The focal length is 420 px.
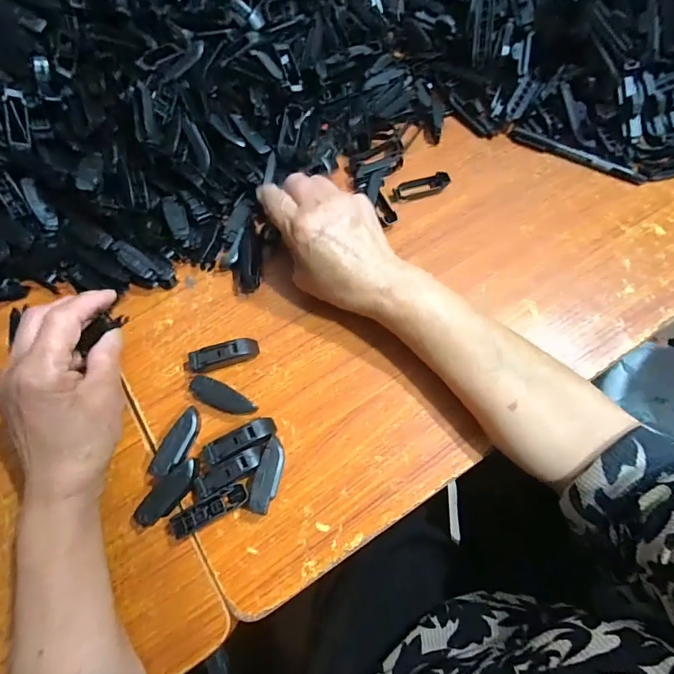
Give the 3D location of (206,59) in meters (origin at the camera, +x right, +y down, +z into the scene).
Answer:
(-0.119, -0.254, 0.385)

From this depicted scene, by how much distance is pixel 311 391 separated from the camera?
347mm

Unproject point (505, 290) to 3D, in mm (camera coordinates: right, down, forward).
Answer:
(152, -42, 380)

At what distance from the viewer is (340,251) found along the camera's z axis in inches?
12.44

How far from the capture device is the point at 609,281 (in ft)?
1.255

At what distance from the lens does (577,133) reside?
42.5 centimetres

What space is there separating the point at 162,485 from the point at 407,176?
353mm

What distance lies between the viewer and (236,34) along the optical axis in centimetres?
40.8

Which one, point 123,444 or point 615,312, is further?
point 615,312

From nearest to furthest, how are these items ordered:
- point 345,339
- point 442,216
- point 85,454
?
point 85,454 < point 345,339 < point 442,216

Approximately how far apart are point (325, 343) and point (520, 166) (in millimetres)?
282

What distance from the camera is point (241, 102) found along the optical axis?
15.75 inches

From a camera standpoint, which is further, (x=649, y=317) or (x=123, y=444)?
(x=649, y=317)

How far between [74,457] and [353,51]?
435mm

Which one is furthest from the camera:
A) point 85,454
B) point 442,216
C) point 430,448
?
point 442,216

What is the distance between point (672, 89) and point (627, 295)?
0.226m

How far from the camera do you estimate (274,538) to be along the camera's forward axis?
1.004 feet

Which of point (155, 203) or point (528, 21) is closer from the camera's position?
point (155, 203)

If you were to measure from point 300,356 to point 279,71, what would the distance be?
26.0 cm

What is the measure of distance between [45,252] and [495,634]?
0.475 meters

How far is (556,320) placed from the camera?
370 mm

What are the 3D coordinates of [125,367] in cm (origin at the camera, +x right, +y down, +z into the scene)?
(-18.0, 2.6, 35.6)

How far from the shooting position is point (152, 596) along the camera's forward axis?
0.296 metres
